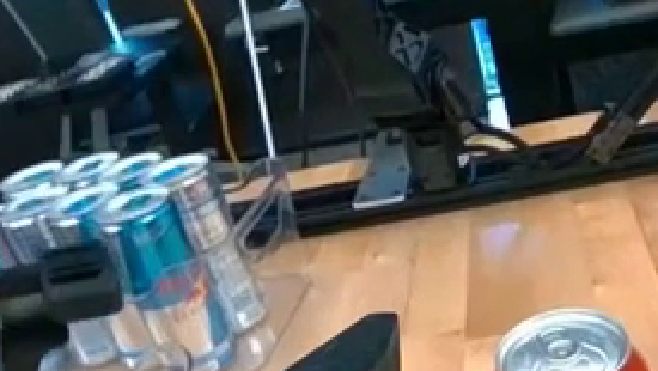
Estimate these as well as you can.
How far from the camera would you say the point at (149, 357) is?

60.1 cm or so.

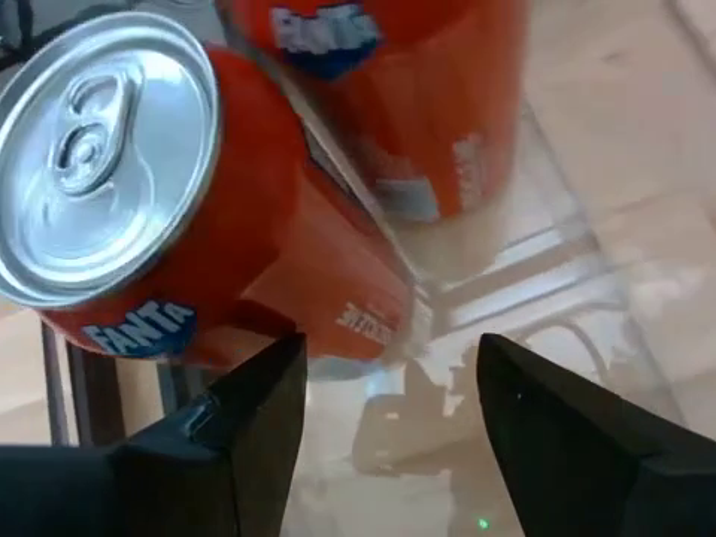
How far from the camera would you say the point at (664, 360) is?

16.3 cm or so.

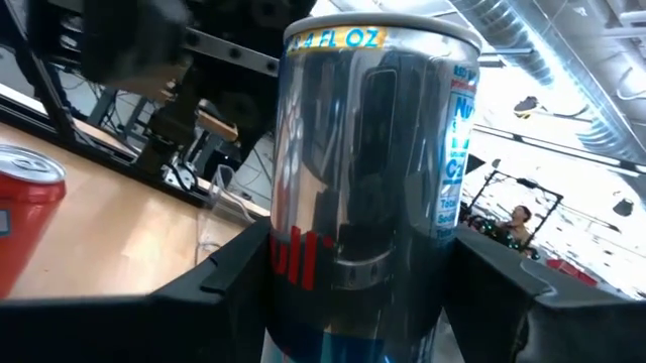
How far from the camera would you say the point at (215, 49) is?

17.2 cm or so.

